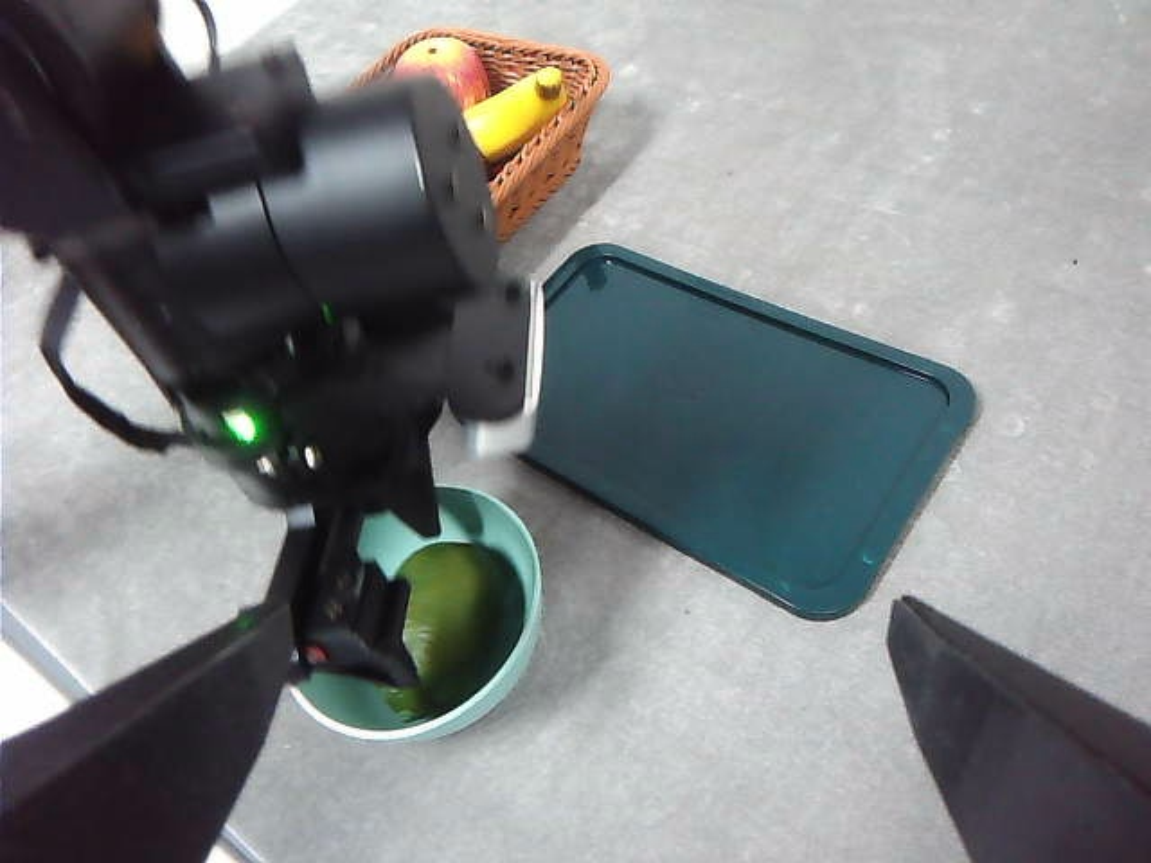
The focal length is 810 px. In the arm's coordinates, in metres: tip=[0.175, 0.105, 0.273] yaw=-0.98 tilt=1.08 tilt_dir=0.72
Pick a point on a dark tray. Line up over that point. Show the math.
Dark tray: at (768, 439)
Going straight down, the gripper lands: below the picture
Error right in the picture ≈ 0.043 m
Error up in the picture ≈ 0.217 m
Picture right, in the arm's axes = (cos(yaw), sin(yaw)) = (cos(-0.98), sin(-0.98)) = (0.557, -0.830)
Picture up, in the arm's axes = (-sin(yaw), cos(yaw)) = (0.830, 0.557)
Move = error right × picture right + error up × picture up = 0.043 × (0.557, -0.830) + 0.217 × (0.830, 0.557) = (0.204, 0.085) m
Goal = tip + move = (0.175, 0.105) + (0.204, 0.085) = (0.379, 0.190) m
Length of the move = √(0.204² + 0.085²) = 0.221 m
Already lined up (within 0.02 m)? 0.221 ≥ 0.02, so no
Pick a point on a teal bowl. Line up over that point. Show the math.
Teal bowl: at (349, 705)
Going straight down, the gripper lands: below the picture
Error right in the picture ≈ -0.152 m
Error up in the picture ≈ 0.075 m
Picture right, in the arm's axes = (cos(yaw), sin(yaw)) = (cos(-0.98), sin(-0.98)) = (0.557, -0.830)
Picture up, in the arm's axes = (-sin(yaw), cos(yaw)) = (0.830, 0.557)
Move = error right × picture right + error up × picture up = -0.152 × (0.557, -0.830) + 0.075 × (0.830, 0.557) = (-0.022, 0.168) m
Goal = tip + move = (0.175, 0.105) + (-0.022, 0.168) = (0.153, 0.273) m
Length of the move = √((-0.022)² + 0.168²) = 0.169 m
Already lined up (within 0.02 m)? 0.169 ≥ 0.02, so no
